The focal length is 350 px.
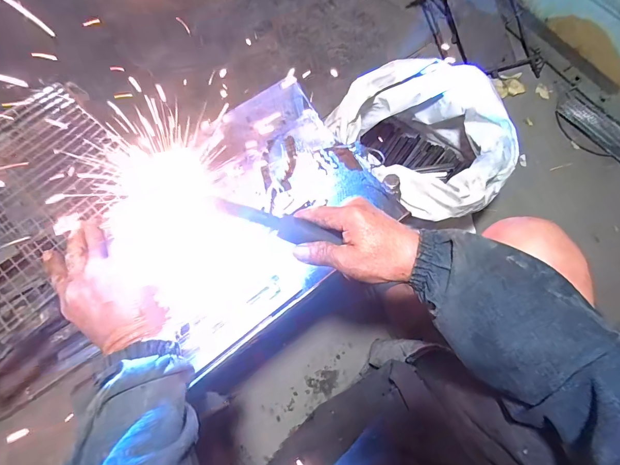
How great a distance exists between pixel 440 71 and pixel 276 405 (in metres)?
0.834

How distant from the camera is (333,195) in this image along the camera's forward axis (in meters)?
0.544

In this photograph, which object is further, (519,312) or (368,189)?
(368,189)

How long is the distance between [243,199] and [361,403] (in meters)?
0.365

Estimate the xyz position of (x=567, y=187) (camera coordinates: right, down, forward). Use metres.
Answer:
(0.742, -0.130, 0.919)

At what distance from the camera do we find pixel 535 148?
0.966m

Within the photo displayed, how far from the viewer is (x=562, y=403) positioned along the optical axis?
0.267 m

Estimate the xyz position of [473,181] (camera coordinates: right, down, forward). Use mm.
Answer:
(303, -93, 608)

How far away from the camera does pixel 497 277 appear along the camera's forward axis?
11.92 inches

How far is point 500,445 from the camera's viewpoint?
350 millimetres

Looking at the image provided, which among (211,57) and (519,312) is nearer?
(519,312)

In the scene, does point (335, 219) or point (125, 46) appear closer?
point (335, 219)

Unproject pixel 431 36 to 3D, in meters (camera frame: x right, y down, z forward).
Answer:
(0.404, -0.644, 1.103)

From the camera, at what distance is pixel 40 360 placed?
50.2 cm

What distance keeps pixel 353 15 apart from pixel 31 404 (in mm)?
1344

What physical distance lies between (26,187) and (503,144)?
759mm

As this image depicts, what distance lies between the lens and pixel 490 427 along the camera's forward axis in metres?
0.360

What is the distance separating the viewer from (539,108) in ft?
3.198

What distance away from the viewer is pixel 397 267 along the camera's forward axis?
0.328 metres

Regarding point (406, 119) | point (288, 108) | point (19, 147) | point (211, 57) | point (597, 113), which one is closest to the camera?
point (19, 147)

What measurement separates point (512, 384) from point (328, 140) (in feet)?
1.414

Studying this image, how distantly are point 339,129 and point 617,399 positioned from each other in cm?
59.3

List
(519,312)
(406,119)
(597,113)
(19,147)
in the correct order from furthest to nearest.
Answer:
(597,113)
(406,119)
(19,147)
(519,312)
